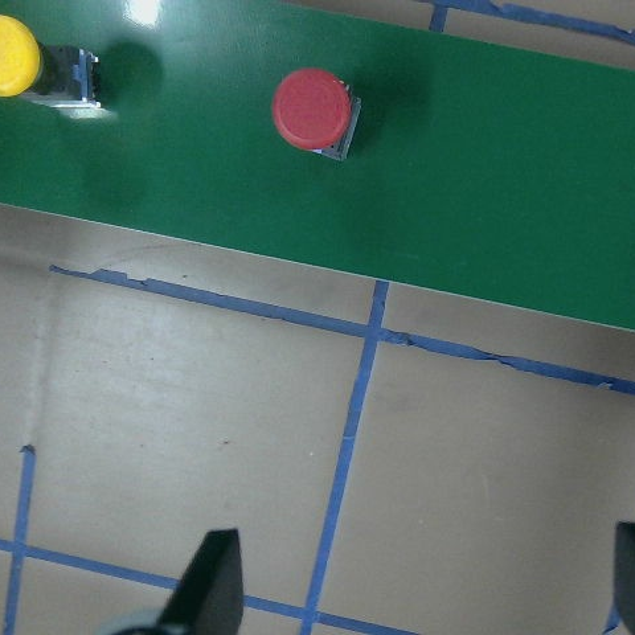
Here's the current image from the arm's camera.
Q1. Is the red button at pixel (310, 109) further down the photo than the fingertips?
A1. Nope

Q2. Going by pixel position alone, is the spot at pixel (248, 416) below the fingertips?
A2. Nope

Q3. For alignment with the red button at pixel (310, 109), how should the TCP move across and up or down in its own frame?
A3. 1.8 inches left, 5.7 inches up

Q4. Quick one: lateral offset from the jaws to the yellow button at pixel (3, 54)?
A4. 7.9 inches left

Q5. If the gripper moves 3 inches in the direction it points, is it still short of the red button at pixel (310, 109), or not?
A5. Yep

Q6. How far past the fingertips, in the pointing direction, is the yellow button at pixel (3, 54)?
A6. ~6.6 inches

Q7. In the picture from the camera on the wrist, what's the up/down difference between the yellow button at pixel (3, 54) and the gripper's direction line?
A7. 6.8 inches up

